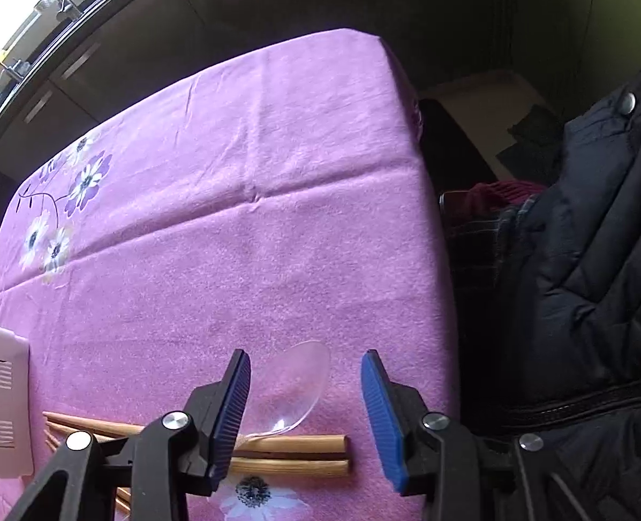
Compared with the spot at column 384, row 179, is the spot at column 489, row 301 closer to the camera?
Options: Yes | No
No
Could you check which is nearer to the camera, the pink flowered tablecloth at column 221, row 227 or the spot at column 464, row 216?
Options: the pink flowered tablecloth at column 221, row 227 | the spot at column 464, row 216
the pink flowered tablecloth at column 221, row 227
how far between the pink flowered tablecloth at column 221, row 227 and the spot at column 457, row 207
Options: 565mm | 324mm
324mm
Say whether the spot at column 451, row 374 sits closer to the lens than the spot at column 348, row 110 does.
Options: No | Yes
Yes
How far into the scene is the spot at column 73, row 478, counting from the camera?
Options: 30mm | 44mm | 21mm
44mm
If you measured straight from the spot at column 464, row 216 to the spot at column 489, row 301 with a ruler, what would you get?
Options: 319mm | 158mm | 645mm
158mm
